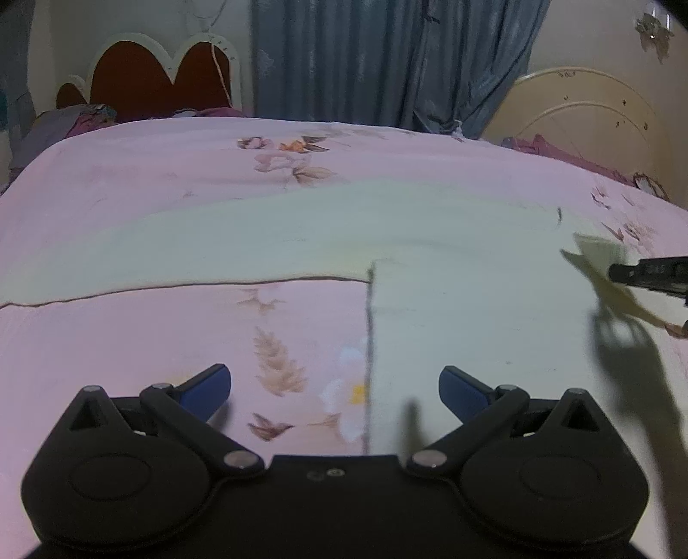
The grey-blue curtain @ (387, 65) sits 1.186 metres from the camera.
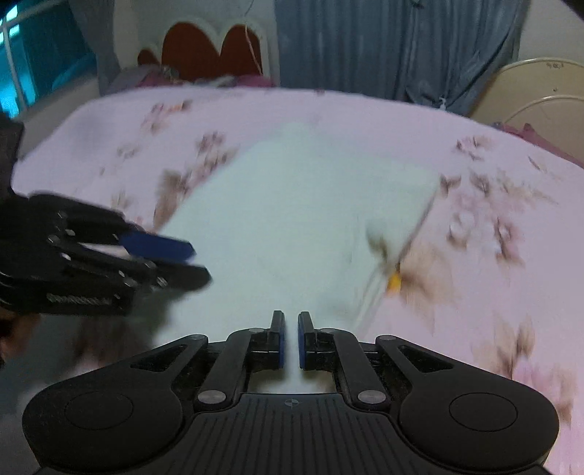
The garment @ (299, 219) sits 0.196 metres from the camera.
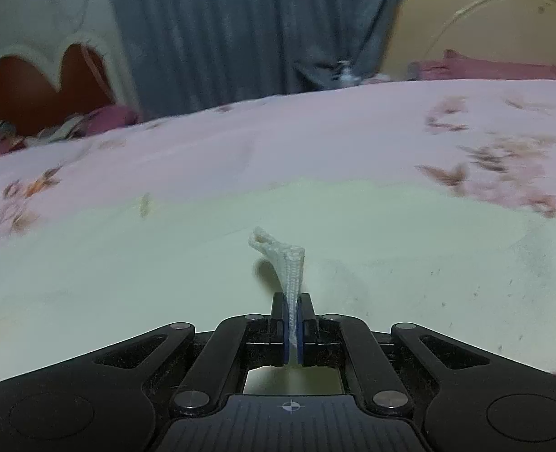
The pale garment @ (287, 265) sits 0.161 metres from the camera.
